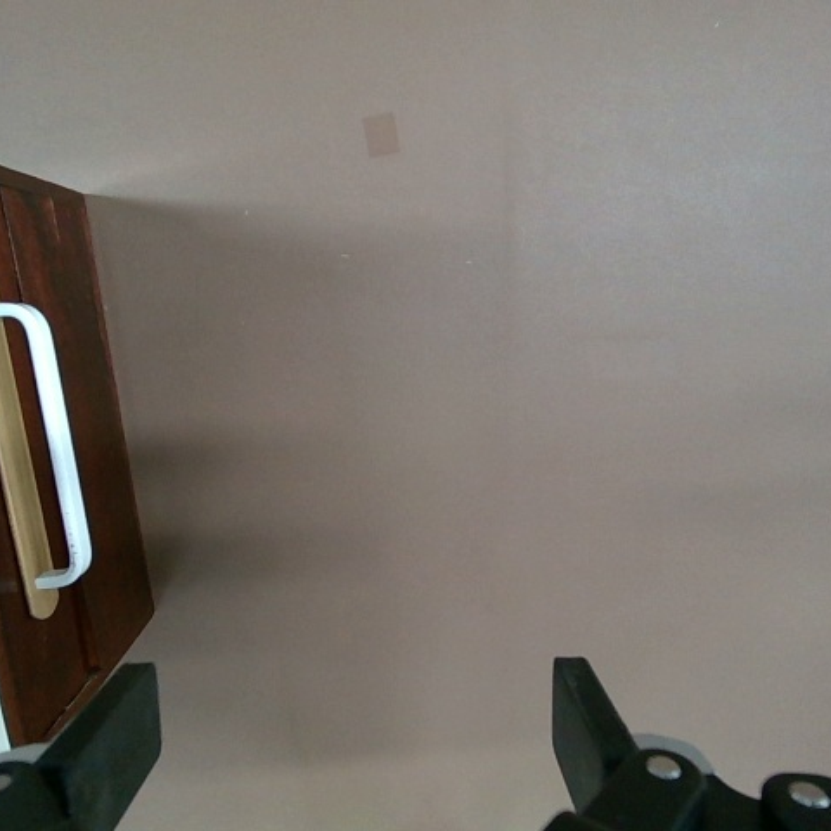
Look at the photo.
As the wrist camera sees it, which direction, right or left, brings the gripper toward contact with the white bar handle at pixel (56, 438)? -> Left.
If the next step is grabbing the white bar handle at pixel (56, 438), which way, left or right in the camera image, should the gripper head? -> Left.
